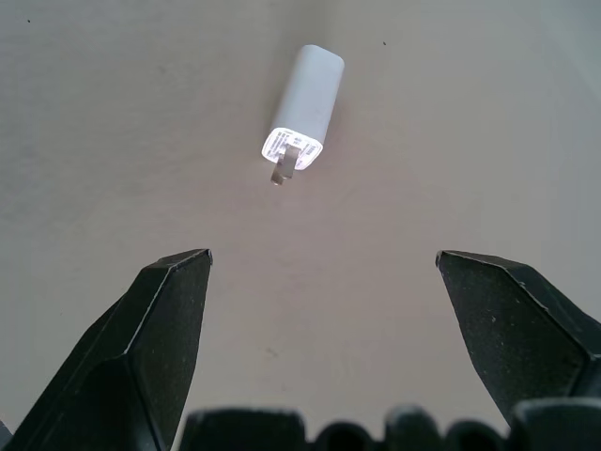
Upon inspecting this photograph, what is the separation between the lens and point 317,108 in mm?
178

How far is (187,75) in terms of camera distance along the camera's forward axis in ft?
0.641

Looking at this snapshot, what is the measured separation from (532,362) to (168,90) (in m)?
0.190

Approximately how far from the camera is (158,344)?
2.67 inches

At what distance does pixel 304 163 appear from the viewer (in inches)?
7.45

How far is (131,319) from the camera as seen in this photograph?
0.064 meters

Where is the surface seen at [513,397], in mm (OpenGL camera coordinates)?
(43, -34, -72)

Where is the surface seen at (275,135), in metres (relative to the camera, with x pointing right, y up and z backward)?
(-0.009, 0.042, -0.176)

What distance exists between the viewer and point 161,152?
0.602 feet

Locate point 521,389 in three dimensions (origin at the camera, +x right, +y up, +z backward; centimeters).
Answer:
(4.3, -3.1, -7.0)

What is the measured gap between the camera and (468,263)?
0.088m

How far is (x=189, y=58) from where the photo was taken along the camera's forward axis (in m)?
0.197

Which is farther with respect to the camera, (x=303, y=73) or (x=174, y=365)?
(x=303, y=73)

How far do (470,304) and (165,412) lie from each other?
2.77 inches

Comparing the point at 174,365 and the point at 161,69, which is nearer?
the point at 174,365

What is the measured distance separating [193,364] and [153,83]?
0.504 ft

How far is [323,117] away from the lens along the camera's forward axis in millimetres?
179

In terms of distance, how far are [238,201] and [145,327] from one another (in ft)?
0.427

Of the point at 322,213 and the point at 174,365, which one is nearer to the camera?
the point at 174,365

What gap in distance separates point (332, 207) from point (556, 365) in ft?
0.479
